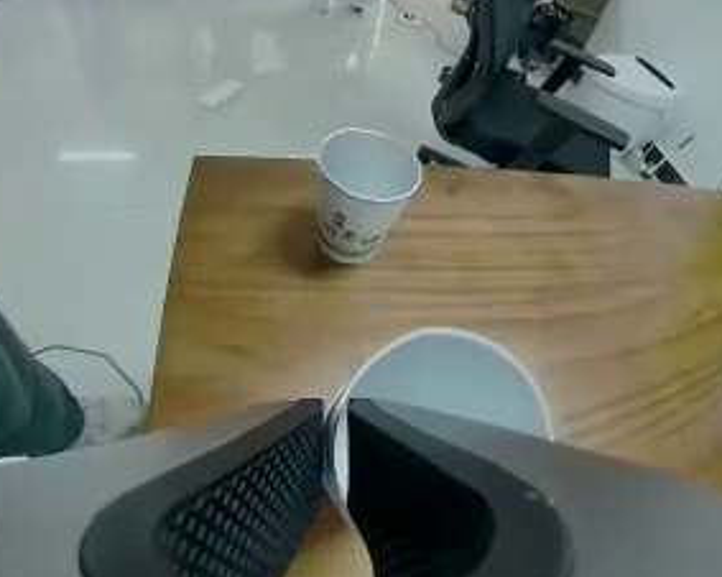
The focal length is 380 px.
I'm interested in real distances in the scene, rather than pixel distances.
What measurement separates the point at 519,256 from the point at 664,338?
0.171 meters

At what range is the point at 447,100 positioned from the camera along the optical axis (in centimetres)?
103.7

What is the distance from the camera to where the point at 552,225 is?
1.260 feet

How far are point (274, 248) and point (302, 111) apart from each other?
1506 mm

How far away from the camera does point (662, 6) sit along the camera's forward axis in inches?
60.68

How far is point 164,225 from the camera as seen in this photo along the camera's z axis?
1.152 metres

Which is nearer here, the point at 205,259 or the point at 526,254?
the point at 205,259

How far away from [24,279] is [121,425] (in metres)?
0.597

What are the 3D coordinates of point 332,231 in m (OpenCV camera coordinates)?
(-0.020, -0.042, 0.279)

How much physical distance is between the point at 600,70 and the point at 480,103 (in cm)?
48.7

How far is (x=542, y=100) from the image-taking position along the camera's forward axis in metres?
0.761

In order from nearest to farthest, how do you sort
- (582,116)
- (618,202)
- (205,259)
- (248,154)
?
1. (205,259)
2. (618,202)
3. (582,116)
4. (248,154)

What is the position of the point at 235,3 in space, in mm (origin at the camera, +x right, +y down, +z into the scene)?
(-860, -1928, 2101)

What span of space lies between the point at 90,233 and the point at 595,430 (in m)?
1.346

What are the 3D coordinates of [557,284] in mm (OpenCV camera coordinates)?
(182, 1, 342)

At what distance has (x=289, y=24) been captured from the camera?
6.694 ft

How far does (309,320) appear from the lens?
27.9cm

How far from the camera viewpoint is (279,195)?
0.333 meters

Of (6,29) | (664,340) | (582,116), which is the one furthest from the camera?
(6,29)

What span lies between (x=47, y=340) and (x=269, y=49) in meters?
1.799

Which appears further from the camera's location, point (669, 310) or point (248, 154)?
point (248, 154)

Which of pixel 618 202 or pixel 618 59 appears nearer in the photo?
pixel 618 202

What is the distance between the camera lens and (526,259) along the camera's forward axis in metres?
0.351
